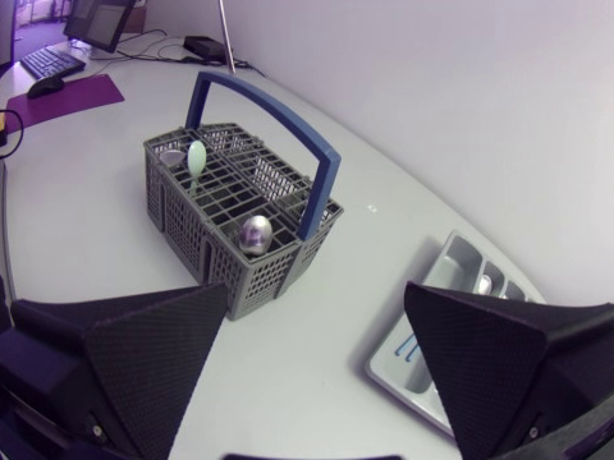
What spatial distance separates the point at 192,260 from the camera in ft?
1.045

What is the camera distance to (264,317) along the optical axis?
337 mm

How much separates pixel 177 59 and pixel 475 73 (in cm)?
99.9

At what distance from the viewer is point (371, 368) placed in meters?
0.296

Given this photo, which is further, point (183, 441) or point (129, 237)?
point (129, 237)

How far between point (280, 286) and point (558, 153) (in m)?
0.689

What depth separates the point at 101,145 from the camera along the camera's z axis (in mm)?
439

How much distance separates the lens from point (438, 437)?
0.894 feet

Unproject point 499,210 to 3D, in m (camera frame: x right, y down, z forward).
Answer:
(0.503, -0.047, 0.641)

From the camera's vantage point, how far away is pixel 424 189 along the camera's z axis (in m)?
0.728

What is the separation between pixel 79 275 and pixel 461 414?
38.6cm

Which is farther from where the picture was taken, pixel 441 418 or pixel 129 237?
pixel 129 237

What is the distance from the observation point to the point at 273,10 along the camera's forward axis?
838 mm

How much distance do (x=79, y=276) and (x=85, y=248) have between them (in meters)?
0.044

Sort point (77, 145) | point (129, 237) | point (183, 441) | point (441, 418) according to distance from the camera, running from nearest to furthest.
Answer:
point (183, 441) < point (441, 418) < point (129, 237) < point (77, 145)

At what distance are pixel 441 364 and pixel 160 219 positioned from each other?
0.359 m

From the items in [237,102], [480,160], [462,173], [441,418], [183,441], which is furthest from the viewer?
[237,102]

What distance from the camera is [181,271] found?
0.340 m

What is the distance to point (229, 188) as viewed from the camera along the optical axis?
11.77 inches

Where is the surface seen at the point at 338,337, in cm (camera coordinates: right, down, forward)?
(3.8, 13.7, 34.9)

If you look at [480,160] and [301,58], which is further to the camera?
[301,58]

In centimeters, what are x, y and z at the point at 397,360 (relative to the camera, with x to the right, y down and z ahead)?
(11.7, 17.5, 34.5)

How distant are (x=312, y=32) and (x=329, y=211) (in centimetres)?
77.0
